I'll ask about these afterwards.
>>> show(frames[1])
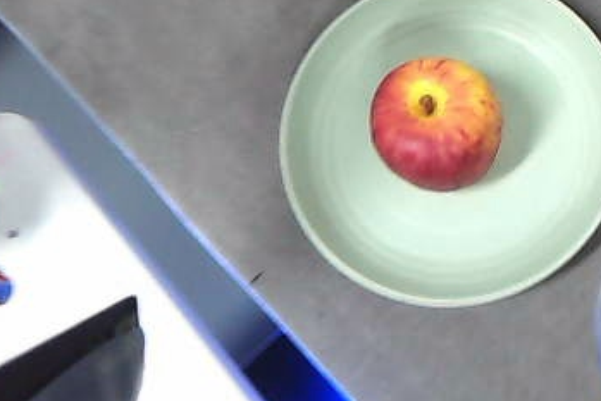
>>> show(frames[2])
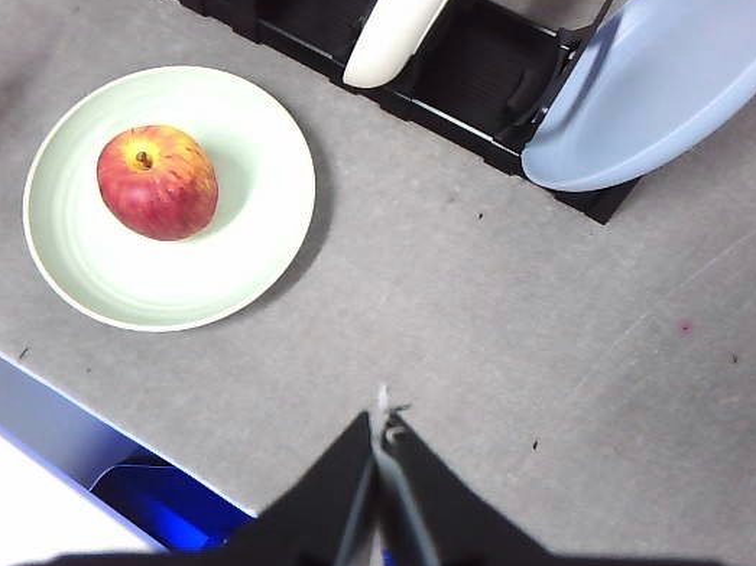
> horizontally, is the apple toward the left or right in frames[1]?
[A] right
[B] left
A
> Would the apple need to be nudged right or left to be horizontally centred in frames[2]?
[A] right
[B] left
A
